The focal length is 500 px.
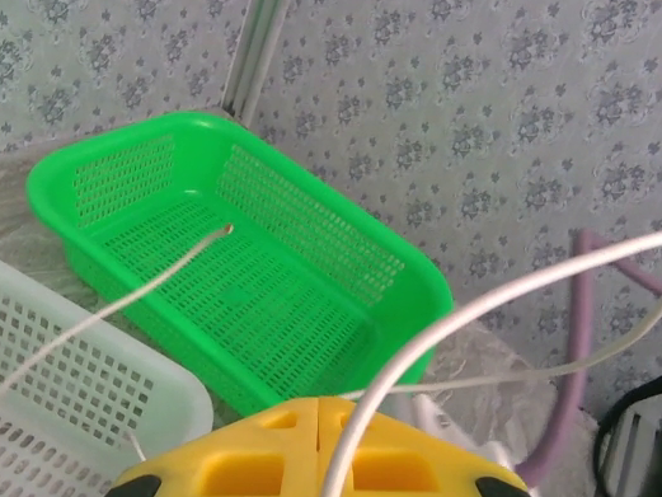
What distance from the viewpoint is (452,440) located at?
0.619ft

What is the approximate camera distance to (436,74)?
0.646m

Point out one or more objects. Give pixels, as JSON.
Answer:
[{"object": "pale cable", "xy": [507, 295]}]

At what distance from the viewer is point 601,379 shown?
2.186ft

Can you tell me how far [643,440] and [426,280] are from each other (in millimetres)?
360

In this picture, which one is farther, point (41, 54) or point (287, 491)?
point (41, 54)

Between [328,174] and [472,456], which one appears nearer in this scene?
[472,456]

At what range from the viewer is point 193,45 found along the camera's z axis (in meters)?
0.694

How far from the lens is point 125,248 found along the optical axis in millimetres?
511

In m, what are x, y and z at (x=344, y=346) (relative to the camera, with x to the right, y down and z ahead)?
(0.014, 0.104, 0.535)

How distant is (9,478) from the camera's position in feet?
1.091

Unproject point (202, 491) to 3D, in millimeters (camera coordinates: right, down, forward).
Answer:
(-17, 31, 64)

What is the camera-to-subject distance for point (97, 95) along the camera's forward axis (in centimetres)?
62.2

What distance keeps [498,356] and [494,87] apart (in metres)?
0.332

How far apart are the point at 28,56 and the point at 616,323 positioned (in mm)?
754

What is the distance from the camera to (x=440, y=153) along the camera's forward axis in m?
0.683

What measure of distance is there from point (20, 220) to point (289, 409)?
1.685 ft

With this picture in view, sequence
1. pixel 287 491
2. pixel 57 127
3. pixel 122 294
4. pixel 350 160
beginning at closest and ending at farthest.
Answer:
pixel 287 491 → pixel 122 294 → pixel 57 127 → pixel 350 160
